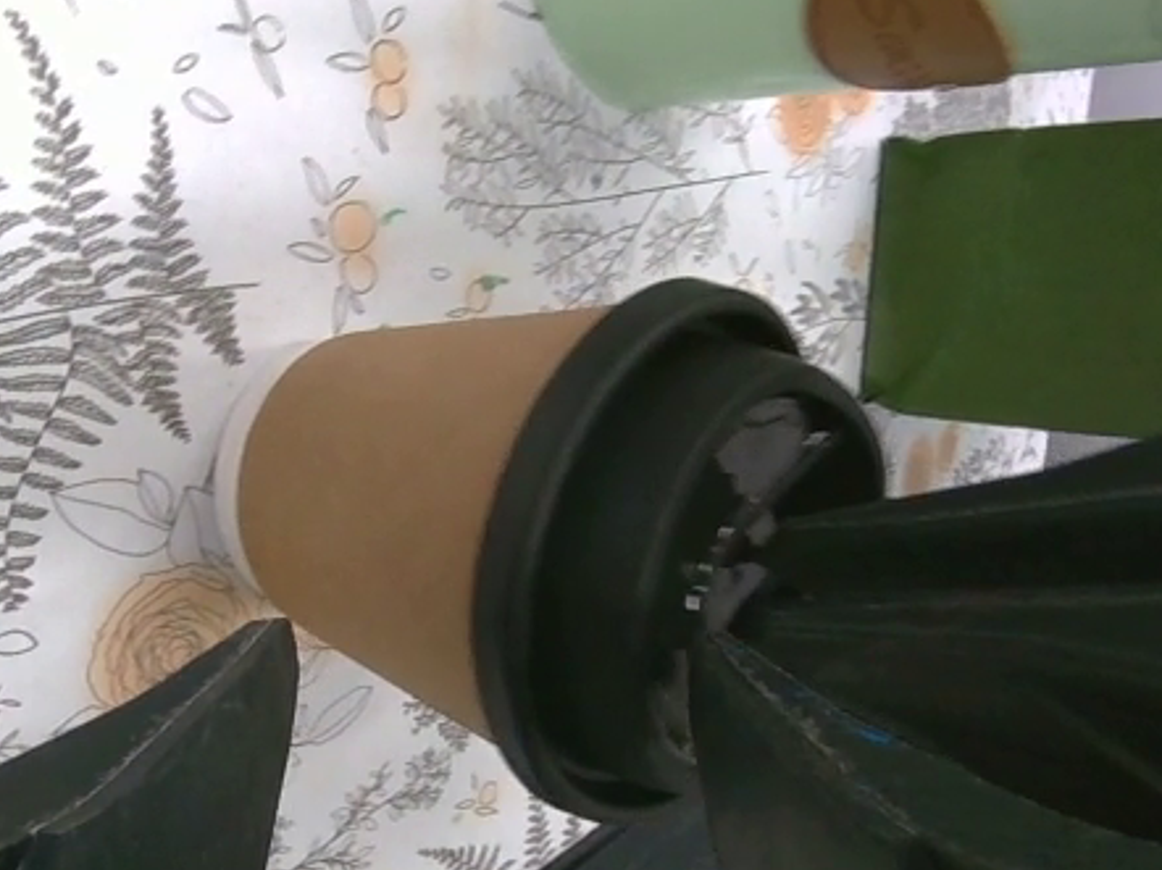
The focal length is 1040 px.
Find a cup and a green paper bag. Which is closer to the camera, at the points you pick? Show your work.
Cup: at (508, 513), depth ≈ 14.3 cm
Green paper bag: at (1134, 277), depth ≈ 36.0 cm
Depths: 14.3 < 36.0
Answer: cup
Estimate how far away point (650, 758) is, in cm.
15.2
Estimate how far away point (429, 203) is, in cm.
24.0
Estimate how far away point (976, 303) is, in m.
0.400
